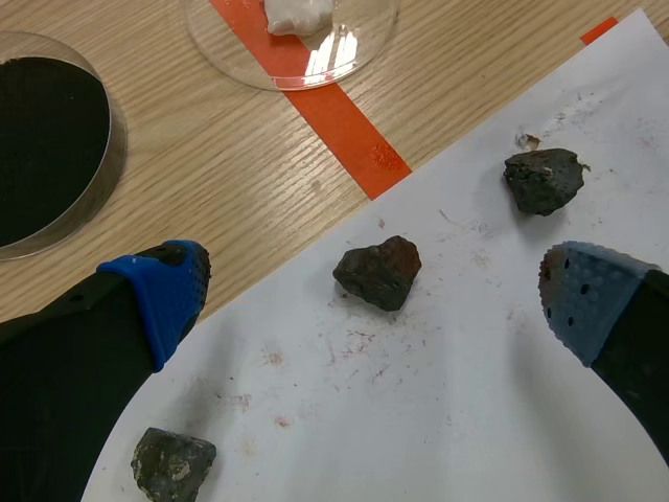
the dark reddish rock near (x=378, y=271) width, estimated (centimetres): 2.4
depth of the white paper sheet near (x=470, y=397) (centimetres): 13.9
